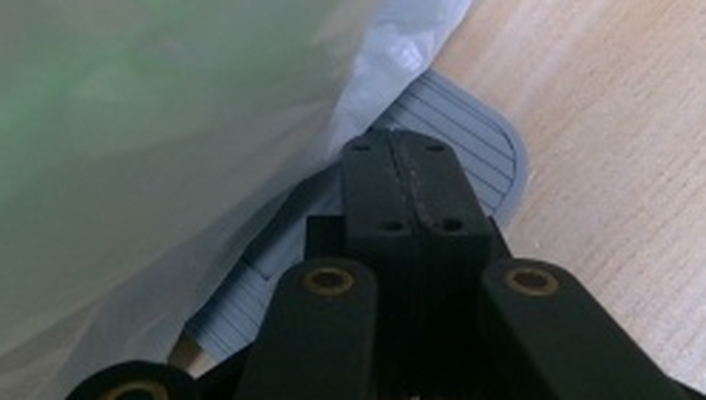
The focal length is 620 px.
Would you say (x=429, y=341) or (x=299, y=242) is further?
(x=299, y=242)

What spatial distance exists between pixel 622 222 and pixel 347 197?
6.0 cm

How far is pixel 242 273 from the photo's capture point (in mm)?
109

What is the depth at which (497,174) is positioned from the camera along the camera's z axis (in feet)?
0.394

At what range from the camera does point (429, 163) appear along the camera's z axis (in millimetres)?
95

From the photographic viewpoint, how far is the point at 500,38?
0.433ft

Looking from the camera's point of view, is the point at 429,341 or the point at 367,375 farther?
the point at 429,341

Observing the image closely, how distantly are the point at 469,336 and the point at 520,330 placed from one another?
0.017 metres

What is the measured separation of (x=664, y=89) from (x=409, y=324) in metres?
0.080

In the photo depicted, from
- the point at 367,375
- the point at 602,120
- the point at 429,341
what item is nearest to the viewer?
the point at 367,375

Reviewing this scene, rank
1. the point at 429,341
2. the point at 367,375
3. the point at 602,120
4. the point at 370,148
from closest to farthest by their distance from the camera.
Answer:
the point at 367,375 → the point at 429,341 → the point at 370,148 → the point at 602,120

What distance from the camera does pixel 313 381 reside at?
56 millimetres

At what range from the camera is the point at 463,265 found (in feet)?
0.253

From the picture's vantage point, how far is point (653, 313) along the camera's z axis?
0.111m

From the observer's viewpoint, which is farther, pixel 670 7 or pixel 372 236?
pixel 670 7

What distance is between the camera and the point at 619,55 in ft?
0.414

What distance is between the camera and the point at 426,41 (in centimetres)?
12.2

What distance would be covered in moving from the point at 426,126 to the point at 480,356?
0.180ft

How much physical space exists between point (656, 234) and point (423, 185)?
5.4cm

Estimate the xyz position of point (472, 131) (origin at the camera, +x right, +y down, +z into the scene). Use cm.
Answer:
(2.4, -1.4, 12.4)

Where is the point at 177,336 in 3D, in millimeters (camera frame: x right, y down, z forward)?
(-29, 22, 102)

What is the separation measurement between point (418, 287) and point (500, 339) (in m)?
0.014

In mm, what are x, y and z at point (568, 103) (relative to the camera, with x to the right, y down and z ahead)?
(44, -20, 125)
